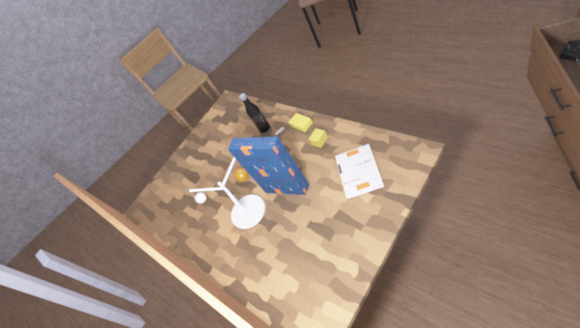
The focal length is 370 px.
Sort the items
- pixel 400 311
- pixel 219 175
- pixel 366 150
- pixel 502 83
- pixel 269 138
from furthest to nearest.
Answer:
pixel 502 83, pixel 400 311, pixel 219 175, pixel 366 150, pixel 269 138

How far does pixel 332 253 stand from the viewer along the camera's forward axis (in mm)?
1307

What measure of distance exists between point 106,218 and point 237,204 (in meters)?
0.454

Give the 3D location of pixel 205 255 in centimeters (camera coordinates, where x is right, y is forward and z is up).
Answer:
(-34.6, 152.0, -37.7)

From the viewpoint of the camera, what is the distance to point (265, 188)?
154.8 centimetres

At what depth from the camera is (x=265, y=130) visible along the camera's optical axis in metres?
1.790

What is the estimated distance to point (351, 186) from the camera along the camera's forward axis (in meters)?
1.419

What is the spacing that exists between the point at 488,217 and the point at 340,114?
1.294 meters

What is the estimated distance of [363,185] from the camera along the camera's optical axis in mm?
1401

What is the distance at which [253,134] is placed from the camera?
1.826 meters

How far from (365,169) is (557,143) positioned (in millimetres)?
1345

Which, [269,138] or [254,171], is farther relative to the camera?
[254,171]

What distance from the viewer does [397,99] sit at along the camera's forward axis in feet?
8.950

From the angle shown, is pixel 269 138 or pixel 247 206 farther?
pixel 247 206

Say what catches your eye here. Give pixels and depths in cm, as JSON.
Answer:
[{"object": "block", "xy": [318, 138], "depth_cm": 157.8}, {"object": "sponge", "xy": [301, 123], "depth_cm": 168.3}, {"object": "bottle", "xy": [255, 114], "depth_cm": 170.7}, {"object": "box", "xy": [269, 165], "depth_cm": 136.1}]

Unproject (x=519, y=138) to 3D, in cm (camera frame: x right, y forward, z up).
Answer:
(135.4, 218.5, 15.1)

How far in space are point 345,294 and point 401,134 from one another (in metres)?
0.664

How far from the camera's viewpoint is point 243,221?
1.525 meters
